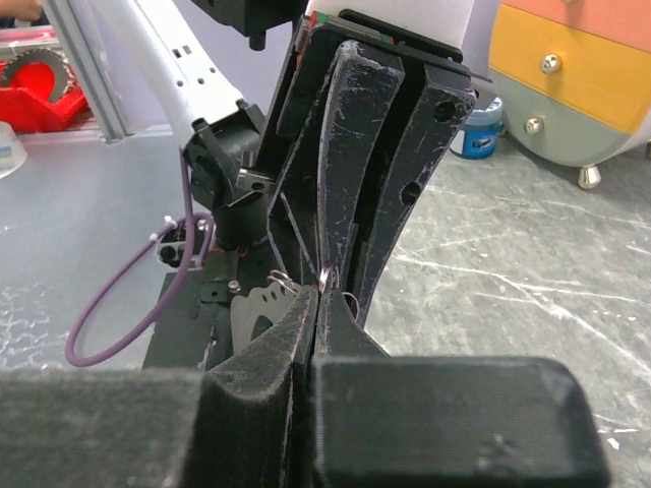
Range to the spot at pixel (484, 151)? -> Approximately 59.1cm.
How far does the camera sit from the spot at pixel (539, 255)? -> 45.8cm from the camera.
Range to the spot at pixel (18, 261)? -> 51.2cm or so.
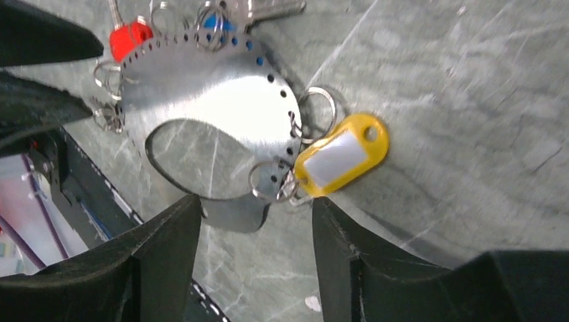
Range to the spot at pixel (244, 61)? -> Approximately 17.2cm.
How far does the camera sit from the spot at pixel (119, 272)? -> 7.0cm from the camera.
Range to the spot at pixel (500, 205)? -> 12.1cm or so.
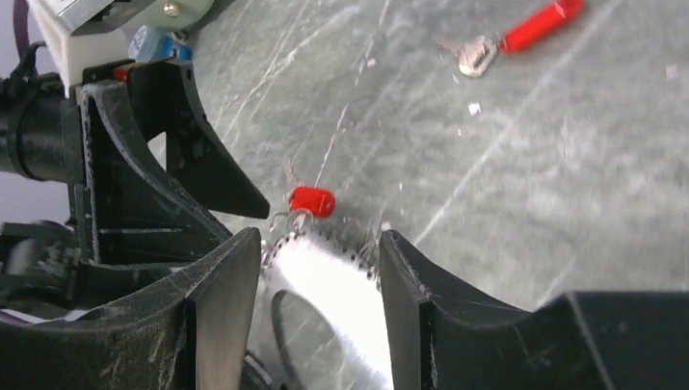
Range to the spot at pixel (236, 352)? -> Approximately 11.2cm.
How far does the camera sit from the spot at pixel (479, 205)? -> 24.2cm from the camera.
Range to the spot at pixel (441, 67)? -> 29.0cm or so.
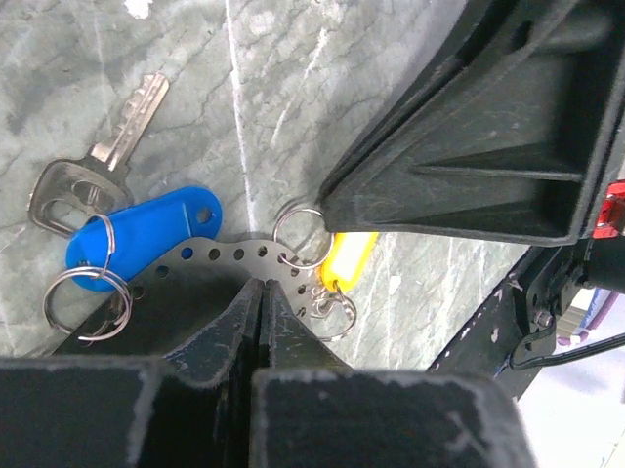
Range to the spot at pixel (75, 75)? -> Approximately 10.4cm.
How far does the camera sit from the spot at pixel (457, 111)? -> 12.8cm from the camera.
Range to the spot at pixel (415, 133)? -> 13.3cm or so.
